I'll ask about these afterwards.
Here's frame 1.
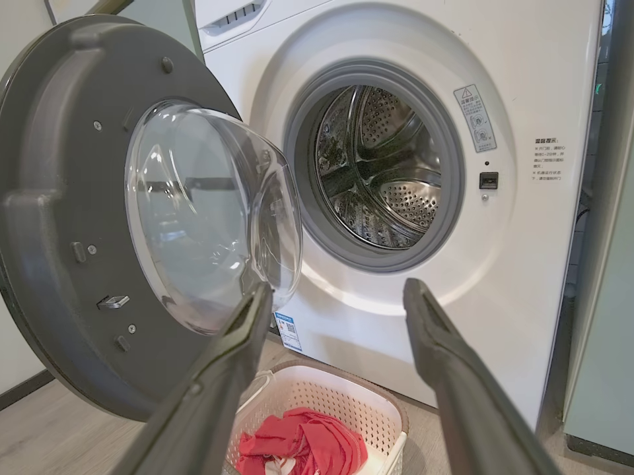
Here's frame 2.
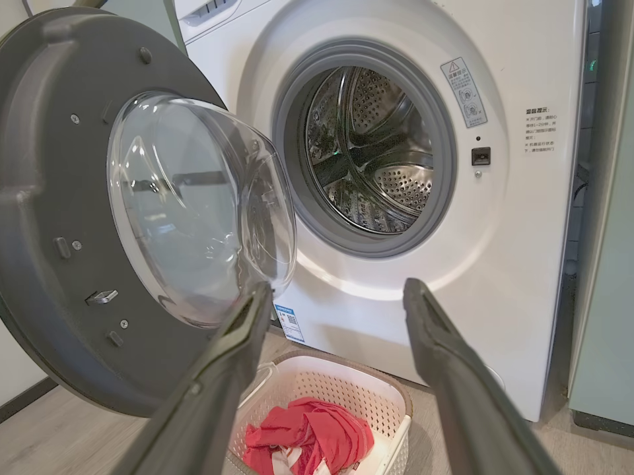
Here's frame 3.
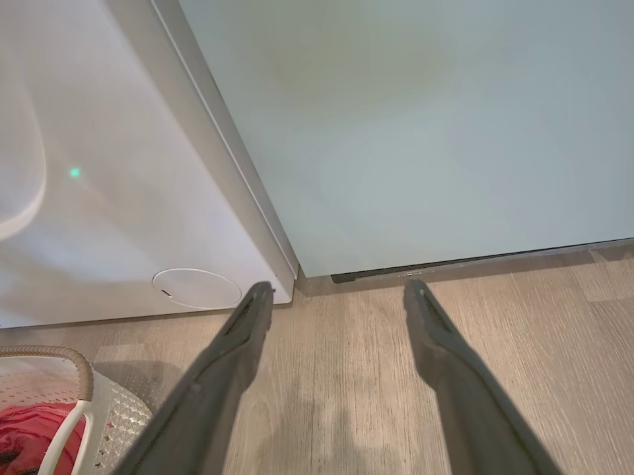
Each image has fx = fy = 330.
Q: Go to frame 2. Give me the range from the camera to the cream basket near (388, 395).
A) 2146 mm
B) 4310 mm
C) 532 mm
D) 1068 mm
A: C)
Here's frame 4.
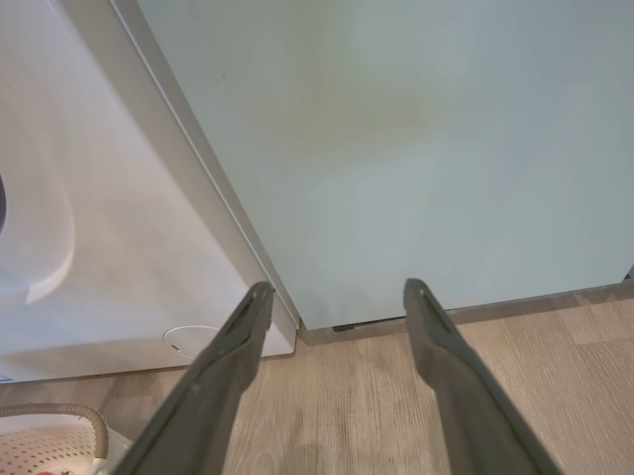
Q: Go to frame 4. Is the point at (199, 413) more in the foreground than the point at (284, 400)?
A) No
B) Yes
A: B)
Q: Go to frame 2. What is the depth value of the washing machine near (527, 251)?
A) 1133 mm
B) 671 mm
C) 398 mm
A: C)
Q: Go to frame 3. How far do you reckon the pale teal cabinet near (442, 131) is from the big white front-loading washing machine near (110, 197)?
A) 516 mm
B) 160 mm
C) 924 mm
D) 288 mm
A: D)
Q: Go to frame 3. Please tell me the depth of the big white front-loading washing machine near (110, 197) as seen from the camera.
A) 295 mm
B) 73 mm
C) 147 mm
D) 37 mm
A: A)
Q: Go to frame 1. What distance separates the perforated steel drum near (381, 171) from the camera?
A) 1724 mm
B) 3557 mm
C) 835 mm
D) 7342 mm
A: C)
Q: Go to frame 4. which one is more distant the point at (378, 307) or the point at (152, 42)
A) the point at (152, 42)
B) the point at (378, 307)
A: B)
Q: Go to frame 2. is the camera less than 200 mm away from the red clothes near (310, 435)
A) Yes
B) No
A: B)
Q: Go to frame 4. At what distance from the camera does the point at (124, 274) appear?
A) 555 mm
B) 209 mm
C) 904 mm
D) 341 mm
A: D)
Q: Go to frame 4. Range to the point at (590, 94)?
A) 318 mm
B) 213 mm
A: B)
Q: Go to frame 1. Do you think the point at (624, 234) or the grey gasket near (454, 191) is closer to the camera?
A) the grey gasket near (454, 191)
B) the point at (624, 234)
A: B)
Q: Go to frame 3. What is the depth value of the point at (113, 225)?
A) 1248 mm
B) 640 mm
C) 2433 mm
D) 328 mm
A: D)
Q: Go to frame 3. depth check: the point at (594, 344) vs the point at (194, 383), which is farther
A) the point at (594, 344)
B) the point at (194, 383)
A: A)
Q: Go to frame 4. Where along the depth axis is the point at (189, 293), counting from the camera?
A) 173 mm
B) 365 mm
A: B)
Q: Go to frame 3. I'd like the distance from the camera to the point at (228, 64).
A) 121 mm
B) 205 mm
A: B)
